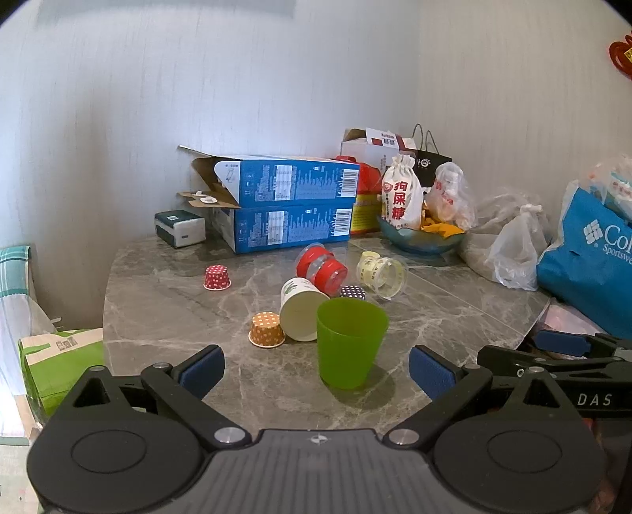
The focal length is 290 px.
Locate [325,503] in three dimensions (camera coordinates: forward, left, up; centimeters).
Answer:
(4.0, -0.2, -3.8)

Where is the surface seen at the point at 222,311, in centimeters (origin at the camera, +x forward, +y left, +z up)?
(43.1, 14.1, -5.0)

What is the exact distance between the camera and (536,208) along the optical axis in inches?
24.62

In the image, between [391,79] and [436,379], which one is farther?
[391,79]

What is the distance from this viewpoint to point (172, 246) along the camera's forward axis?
0.660 m

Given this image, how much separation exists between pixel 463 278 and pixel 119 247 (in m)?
0.893

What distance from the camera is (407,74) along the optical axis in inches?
38.72

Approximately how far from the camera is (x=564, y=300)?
1.754 feet

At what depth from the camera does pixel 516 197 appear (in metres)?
0.677

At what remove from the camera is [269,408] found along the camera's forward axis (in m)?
0.279

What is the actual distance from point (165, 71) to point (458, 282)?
0.903 metres

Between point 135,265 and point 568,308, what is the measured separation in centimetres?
100.8

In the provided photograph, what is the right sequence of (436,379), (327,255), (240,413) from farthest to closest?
(327,255)
(240,413)
(436,379)

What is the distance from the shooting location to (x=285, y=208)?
64.7cm

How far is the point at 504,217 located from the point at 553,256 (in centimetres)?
19.2

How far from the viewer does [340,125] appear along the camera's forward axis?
93.5cm

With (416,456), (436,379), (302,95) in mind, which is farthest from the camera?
(302,95)

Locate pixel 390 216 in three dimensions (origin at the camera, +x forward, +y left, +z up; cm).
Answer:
(69.2, -18.3, 15.3)

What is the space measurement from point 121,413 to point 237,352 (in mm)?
305

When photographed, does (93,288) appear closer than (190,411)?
No

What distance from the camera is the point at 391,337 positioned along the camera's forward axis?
405 mm

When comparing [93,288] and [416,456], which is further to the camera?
[93,288]

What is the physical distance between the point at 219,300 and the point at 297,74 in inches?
29.68
